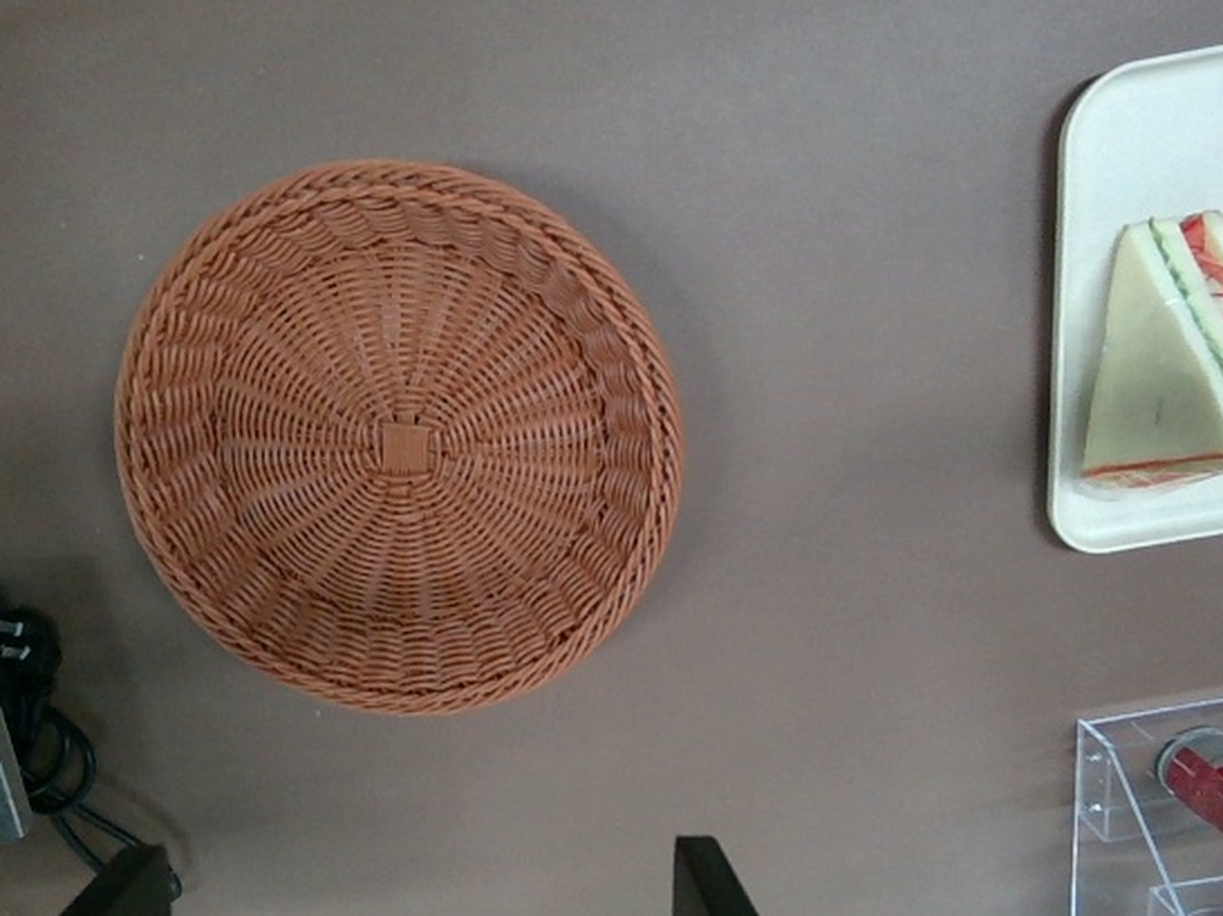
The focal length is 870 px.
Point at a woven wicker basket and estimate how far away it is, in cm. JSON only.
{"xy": [397, 410], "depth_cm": 48.4}
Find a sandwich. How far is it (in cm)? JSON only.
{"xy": [1174, 395], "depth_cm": 43.1}
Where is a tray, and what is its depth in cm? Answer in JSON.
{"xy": [1159, 142], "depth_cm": 45.0}
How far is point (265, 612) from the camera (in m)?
0.498
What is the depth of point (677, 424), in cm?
44.2
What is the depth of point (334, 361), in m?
0.473
